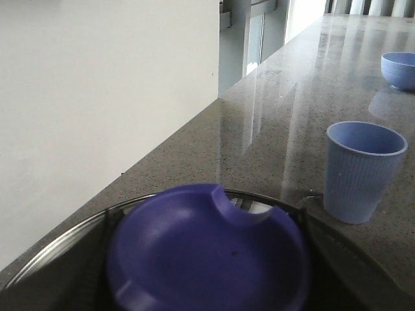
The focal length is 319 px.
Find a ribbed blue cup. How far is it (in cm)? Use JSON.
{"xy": [360, 171], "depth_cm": 34.4}
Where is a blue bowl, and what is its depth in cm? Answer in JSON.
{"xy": [399, 68], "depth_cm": 76.5}
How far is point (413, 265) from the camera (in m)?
0.331
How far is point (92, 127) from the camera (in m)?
0.401
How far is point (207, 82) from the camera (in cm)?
70.1
